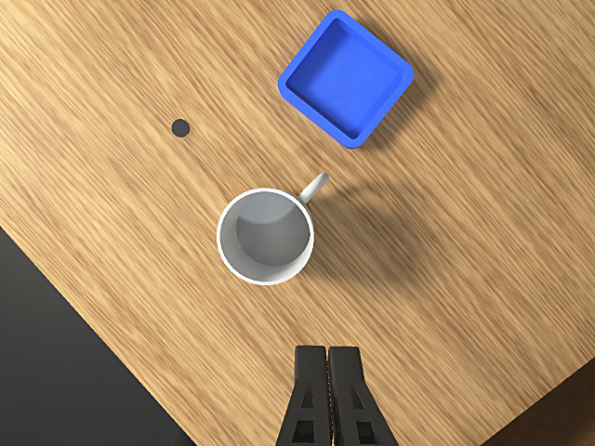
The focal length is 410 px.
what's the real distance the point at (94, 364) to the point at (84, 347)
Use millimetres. 58 millimetres
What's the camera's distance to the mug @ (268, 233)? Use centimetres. 43.8 centimetres
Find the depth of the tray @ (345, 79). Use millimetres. 425 millimetres
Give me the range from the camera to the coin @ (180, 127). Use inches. 17.2 inches
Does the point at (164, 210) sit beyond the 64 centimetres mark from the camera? no
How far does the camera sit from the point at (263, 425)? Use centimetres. 45.8 centimetres
